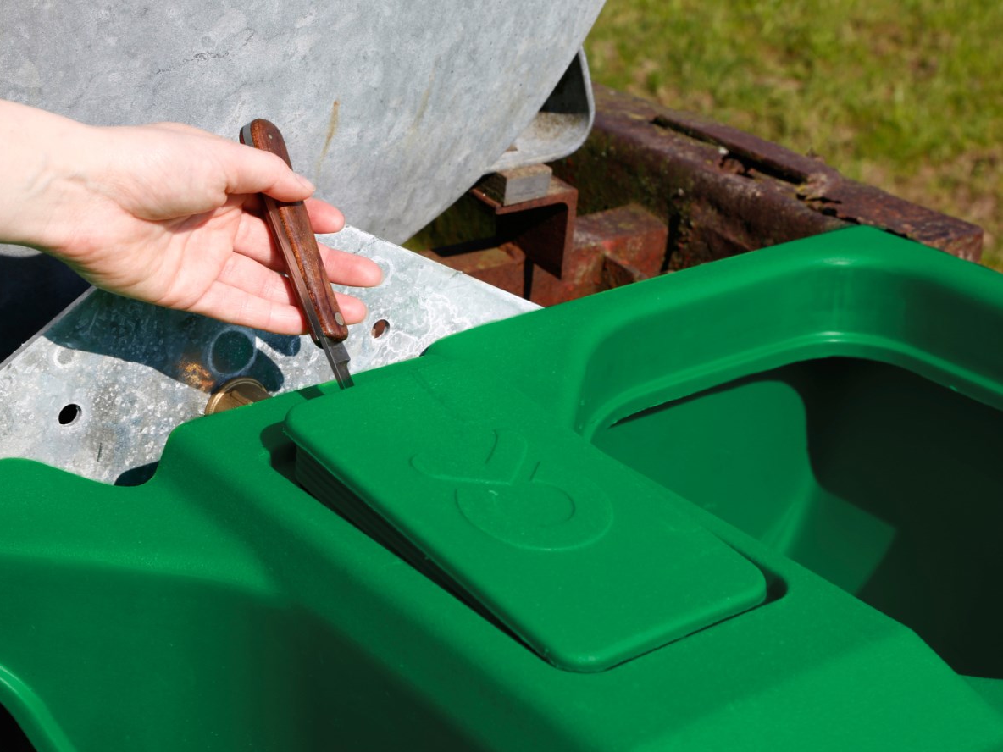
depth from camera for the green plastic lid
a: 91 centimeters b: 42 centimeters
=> a
